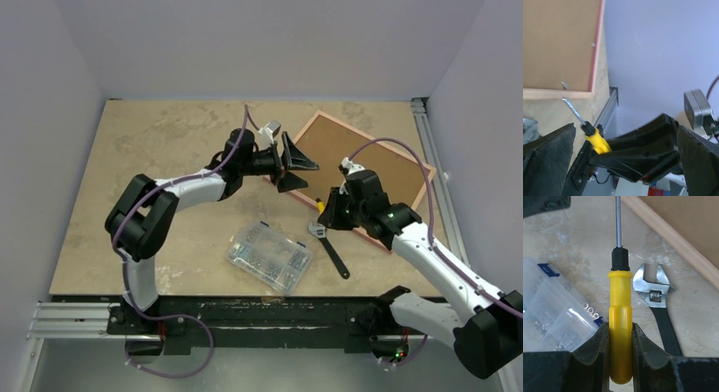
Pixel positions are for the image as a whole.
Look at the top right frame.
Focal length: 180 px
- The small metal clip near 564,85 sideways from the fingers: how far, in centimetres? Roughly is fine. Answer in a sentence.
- Seen from the wrist camera, the small metal clip near 564,85 is offset from the fingertips by 13cm to the left.
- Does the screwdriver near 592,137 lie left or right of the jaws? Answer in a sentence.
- For alignment with the screwdriver near 592,137, the direction of travel is left.
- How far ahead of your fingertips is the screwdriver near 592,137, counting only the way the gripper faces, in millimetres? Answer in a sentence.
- The along-axis distance from the fingertips to the screwdriver near 592,137 works out to 30mm.
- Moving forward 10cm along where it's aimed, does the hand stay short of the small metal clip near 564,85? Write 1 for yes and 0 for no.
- 1
